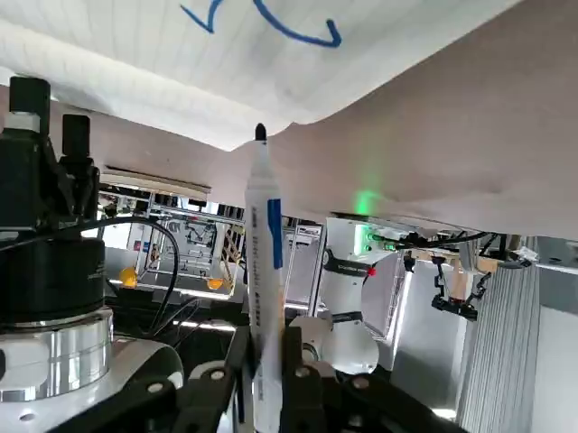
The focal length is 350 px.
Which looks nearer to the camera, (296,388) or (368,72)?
(296,388)

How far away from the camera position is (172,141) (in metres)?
0.383

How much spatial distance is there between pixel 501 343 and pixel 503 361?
151 mm

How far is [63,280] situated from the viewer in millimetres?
255

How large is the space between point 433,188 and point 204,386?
13.10 inches

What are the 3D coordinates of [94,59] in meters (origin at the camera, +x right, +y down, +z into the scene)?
(-0.095, -0.077, 0.168)

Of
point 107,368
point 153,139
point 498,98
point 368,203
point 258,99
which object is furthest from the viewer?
point 368,203

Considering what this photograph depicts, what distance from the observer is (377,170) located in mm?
345

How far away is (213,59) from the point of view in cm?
14.8

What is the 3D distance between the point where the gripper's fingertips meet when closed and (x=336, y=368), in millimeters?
750

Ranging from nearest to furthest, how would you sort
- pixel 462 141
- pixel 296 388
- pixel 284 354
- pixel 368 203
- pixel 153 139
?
pixel 296 388
pixel 284 354
pixel 462 141
pixel 153 139
pixel 368 203

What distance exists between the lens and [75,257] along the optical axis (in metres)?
0.262

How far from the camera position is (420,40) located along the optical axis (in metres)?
0.113

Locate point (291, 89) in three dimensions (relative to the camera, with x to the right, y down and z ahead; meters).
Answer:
(0.001, -0.061, 0.165)

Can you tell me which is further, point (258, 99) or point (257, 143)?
point (258, 99)

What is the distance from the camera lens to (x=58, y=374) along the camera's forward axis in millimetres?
248

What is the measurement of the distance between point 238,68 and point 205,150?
0.260 metres

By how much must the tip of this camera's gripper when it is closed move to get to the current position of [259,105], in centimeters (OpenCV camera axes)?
(-0.8, -11.7, 3.6)

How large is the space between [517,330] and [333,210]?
9.347 ft

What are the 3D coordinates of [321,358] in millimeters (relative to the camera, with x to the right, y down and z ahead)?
(77, 340, 843)

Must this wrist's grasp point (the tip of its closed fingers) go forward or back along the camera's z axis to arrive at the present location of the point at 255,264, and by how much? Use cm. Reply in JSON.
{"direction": "back", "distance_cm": 2.4}

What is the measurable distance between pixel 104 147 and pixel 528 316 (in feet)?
11.022

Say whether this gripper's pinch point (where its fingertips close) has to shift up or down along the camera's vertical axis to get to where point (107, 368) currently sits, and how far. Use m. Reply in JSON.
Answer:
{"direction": "down", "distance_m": 0.070}

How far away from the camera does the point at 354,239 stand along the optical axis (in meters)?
0.846

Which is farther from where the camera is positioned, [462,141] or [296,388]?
[462,141]

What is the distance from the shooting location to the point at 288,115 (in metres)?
0.198

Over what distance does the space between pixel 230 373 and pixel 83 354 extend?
211 millimetres
